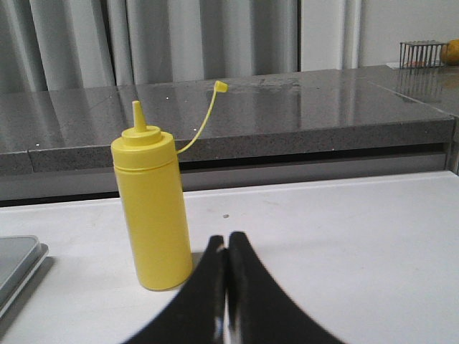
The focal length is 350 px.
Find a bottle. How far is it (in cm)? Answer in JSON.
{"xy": [145, 161], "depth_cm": 32.5}
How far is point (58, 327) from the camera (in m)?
0.351
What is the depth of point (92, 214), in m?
0.558
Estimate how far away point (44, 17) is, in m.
1.064
